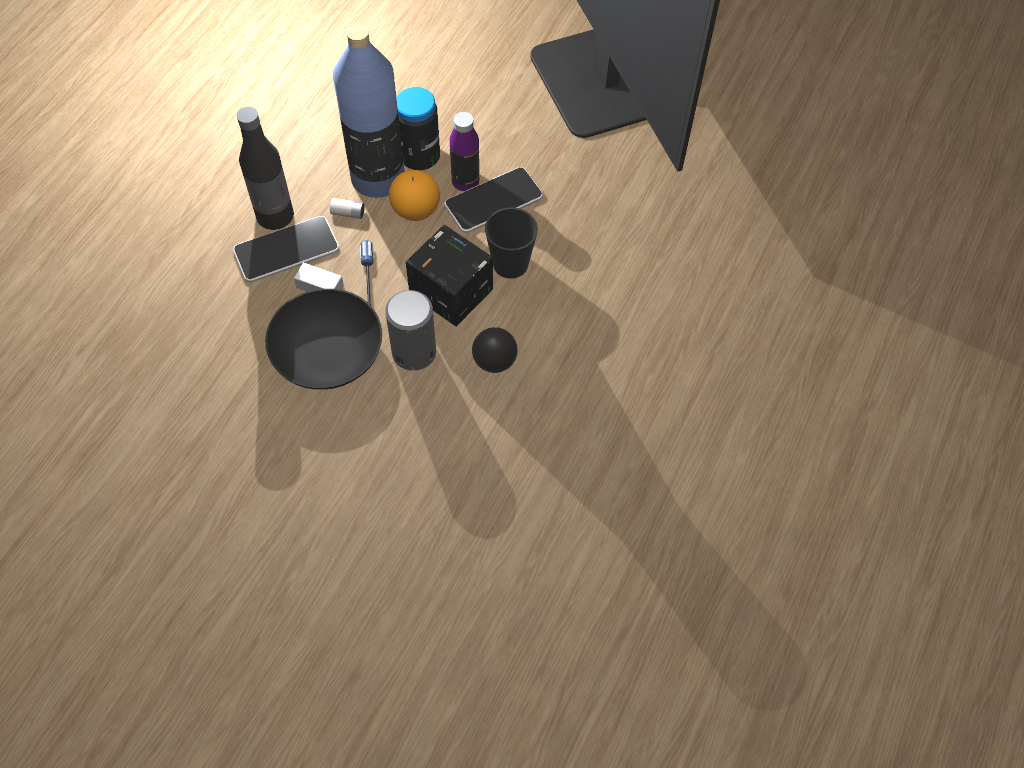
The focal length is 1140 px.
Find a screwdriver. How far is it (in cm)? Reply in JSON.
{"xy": [367, 261], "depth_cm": 174.8}
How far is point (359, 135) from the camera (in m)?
1.701
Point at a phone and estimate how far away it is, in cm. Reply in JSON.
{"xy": [493, 198], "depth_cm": 182.1}
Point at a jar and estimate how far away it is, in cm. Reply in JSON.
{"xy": [418, 128], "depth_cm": 176.2}
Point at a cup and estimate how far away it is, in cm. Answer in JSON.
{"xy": [511, 235], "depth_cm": 175.3}
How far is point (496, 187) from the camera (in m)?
1.832
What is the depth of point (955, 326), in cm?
172.5
